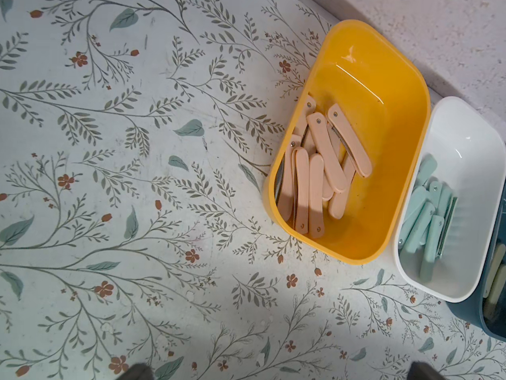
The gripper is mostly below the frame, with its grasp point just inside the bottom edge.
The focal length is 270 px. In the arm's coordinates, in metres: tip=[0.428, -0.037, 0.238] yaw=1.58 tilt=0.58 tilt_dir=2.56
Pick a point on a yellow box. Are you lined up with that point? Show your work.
Yellow box: at (379, 82)
Going straight down, the gripper lands at: (218, 273)
Offset right in the image ≈ 0.212 m
Offset up in the image ≈ 0.234 m
Image right, in the arm's axes = (cos(yaw), sin(yaw)) = (cos(1.58), sin(1.58)) = (-0.009, 1.000)
Image up, in the arm's axes = (-sin(yaw), cos(yaw)) = (-1.000, -0.009)
Move = offset right × image right + offset up × image up = 0.212 × (-0.009, 1.000) + 0.234 × (-1.000, -0.009) = (-0.236, 0.210) m
Target = tip + move = (0.428, -0.037) + (-0.236, 0.210) = (0.192, 0.173) m
Distance to move = √((-0.236)² + 0.210²) = 0.316 m
Lined up (within 0.02 m)? 0.316 ≥ 0.02, so no
